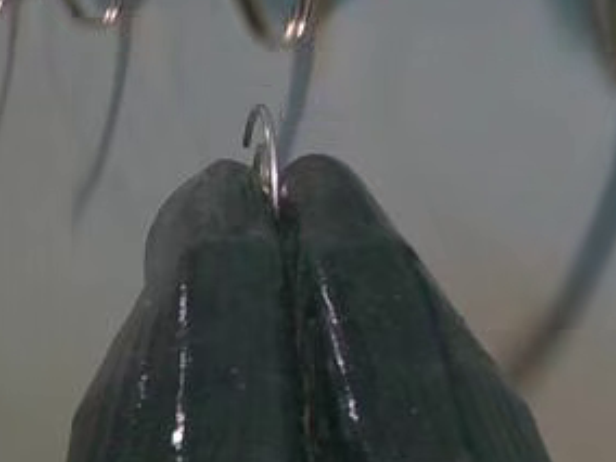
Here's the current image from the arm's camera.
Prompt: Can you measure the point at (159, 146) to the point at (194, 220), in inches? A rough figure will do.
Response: approx 4 in

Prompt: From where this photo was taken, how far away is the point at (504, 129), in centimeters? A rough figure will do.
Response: Estimated at 14 cm.

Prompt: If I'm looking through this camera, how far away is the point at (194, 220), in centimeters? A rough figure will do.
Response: Somewhere near 8 cm.

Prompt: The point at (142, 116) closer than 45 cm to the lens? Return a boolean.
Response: true

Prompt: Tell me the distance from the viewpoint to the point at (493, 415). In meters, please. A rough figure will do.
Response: 0.07 m, roughly.

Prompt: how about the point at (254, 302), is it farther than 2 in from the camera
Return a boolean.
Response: true

